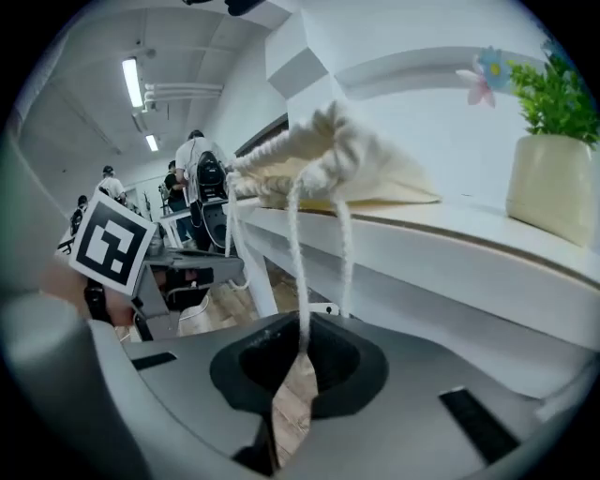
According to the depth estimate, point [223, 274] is nineteen centimetres from the camera.
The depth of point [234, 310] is one hundred five centimetres.
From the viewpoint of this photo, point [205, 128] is two hundred fifty-eight centimetres away.
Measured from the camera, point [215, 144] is one hundred seventeen centimetres away.
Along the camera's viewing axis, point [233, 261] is twenty centimetres out.
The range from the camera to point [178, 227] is two hundred seventy-nine centimetres.
